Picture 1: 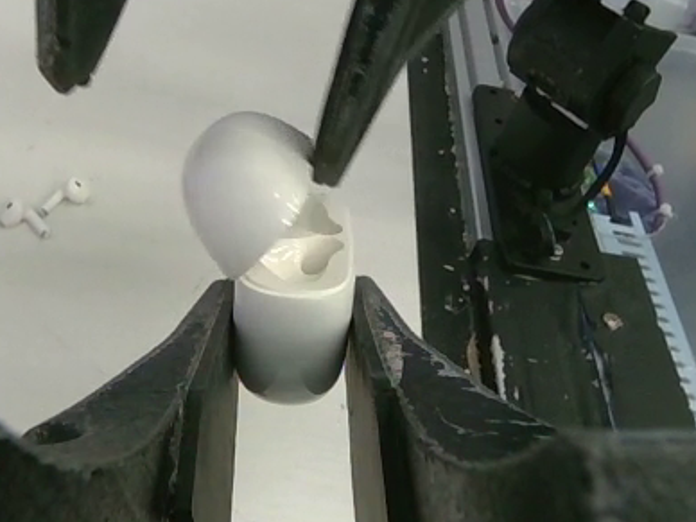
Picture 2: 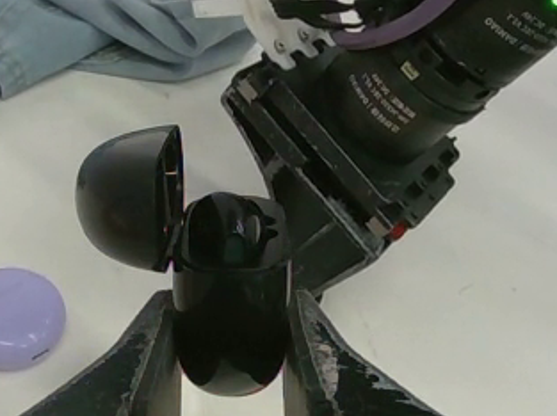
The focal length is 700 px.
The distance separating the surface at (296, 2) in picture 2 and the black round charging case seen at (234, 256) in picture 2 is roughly 19.6cm.
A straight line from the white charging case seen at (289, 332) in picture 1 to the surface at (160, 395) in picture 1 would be 3.0cm long.
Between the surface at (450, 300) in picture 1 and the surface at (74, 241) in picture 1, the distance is 22.7cm.
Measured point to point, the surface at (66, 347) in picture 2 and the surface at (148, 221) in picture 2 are 22.6cm apart.
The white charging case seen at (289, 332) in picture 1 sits 11.2cm from the camera.
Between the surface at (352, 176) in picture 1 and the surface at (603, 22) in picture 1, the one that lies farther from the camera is the surface at (352, 176) in picture 1.
